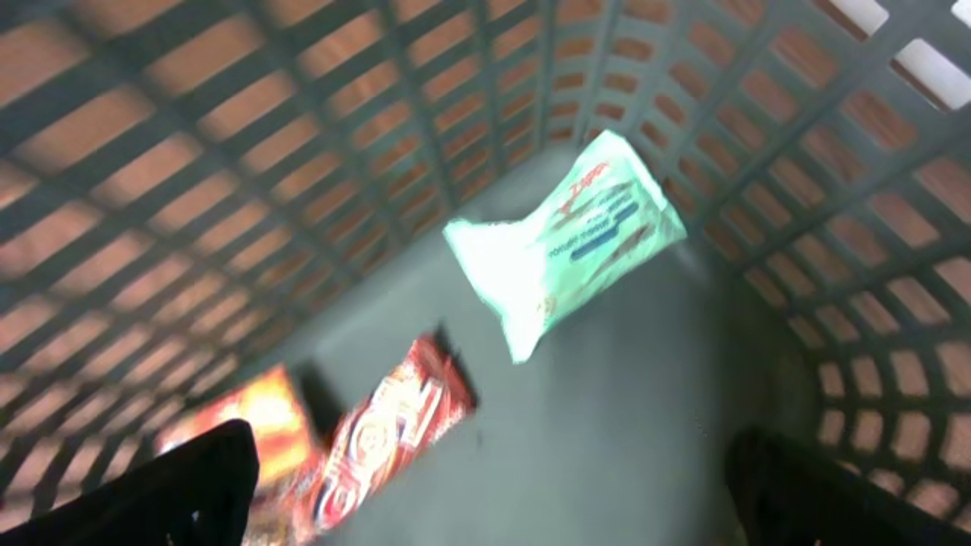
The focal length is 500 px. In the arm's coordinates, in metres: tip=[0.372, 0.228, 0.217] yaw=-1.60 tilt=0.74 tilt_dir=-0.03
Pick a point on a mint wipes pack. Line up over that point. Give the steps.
Mint wipes pack: pixel (540, 263)
Going straight down, the gripper lands at: (485, 428)
Offset right in the picture: about 0.029 m
Offset up in the picture: about 0.086 m
Picture right, in the arm's axes = (cos(yaw), sin(yaw)) = (cos(-1.60), sin(-1.60)) = (-0.029, -1.000)
Picture up, in the arm's axes = (-sin(yaw), cos(yaw)) = (1.000, -0.029)
Move = offset right * picture right + offset up * picture up = 0.029 * (-0.029, -1.000) + 0.086 * (1.000, -0.029) = (0.085, -0.031) m
New position = tip + move = (0.372, 0.228) + (0.085, -0.031) = (0.457, 0.197) m
Length of the move = sqrt(0.085^2 + (-0.031)^2) = 0.090 m
Lined up already (within 0.02 m)? 0.090 >= 0.02, so no
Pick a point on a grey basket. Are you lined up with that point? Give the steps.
Grey basket: pixel (248, 138)
Going straight down, the gripper lands at: (485, 428)
Offset right in the picture: about -0.069 m
Offset up in the picture: about 0.083 m
Picture right, in the arm's axes = (cos(yaw), sin(yaw)) = (cos(-1.60), sin(-1.60)) = (-0.029, -1.000)
Picture up, in the arm's axes = (-sin(yaw), cos(yaw)) = (1.000, -0.029)
Move = offset right * picture right + offset up * picture up = -0.069 * (-0.029, -1.000) + 0.083 * (1.000, -0.029) = (0.085, 0.067) m
New position = tip + move = (0.372, 0.228) + (0.085, 0.067) = (0.457, 0.295) m
Length of the move = sqrt(0.085^2 + 0.067^2) = 0.108 m
Lined up (within 0.02 m)? 0.108 >= 0.02, so no
